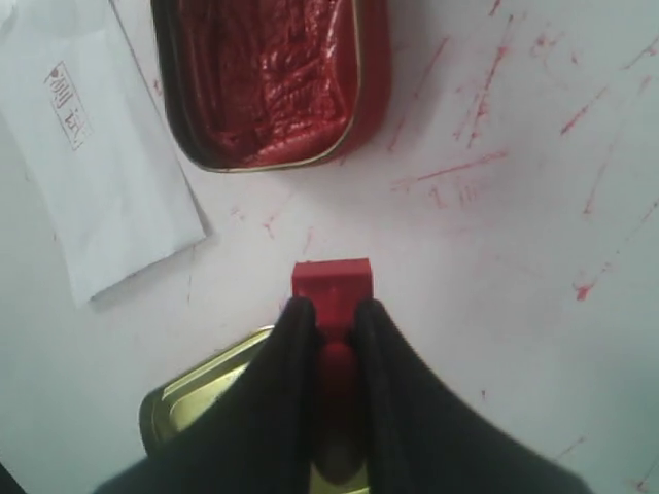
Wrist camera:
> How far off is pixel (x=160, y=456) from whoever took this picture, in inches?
approx. 2.5 in
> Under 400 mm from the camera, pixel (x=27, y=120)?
yes
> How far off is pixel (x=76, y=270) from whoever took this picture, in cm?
approx. 27.4 cm
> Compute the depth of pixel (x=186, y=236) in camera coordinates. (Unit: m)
approx. 0.227 m
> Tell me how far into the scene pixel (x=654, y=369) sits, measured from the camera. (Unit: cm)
approx. 14.3 cm
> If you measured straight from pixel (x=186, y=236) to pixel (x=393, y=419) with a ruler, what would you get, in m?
approx. 0.172 m
